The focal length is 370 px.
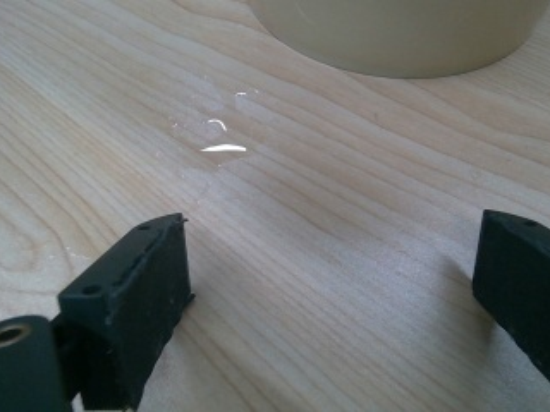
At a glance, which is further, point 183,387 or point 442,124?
point 442,124

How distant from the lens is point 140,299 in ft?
0.219

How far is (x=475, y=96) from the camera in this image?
132 millimetres

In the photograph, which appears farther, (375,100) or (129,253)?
(375,100)

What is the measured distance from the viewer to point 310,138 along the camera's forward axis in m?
0.127

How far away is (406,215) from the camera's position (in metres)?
0.111

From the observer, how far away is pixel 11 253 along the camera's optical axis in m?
0.112

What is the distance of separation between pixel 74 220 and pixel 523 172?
142 millimetres

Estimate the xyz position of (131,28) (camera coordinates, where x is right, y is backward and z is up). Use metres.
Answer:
(-0.060, -0.160, 0.075)

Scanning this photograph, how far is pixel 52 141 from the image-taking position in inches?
5.19

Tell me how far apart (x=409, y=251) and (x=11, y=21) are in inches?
7.38

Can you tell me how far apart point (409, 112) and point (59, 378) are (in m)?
0.124

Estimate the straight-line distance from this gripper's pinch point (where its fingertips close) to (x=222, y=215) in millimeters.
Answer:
32

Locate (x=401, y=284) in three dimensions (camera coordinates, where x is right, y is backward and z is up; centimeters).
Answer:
(3.5, -10.1, -2.2)

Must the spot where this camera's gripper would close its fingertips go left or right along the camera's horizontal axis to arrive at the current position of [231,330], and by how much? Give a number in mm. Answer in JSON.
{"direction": "left", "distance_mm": 28}

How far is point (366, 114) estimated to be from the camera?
131 mm

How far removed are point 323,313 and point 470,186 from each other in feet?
0.203

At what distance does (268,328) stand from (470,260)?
60 mm

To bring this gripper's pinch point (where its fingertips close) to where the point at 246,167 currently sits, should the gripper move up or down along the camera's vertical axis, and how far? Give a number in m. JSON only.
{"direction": "up", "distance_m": 0.019}

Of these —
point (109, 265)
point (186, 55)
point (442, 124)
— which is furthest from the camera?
point (186, 55)

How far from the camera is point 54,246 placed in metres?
0.112

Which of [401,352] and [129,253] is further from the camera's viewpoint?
[401,352]

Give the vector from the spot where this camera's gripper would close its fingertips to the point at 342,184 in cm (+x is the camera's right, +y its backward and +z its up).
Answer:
(0.5, -0.6, 1.3)

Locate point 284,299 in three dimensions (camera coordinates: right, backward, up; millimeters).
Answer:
(3, -101, -25)

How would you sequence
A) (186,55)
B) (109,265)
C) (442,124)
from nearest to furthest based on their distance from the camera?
(109,265)
(442,124)
(186,55)

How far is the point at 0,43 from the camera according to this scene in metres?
0.159

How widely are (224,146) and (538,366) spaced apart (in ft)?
0.337
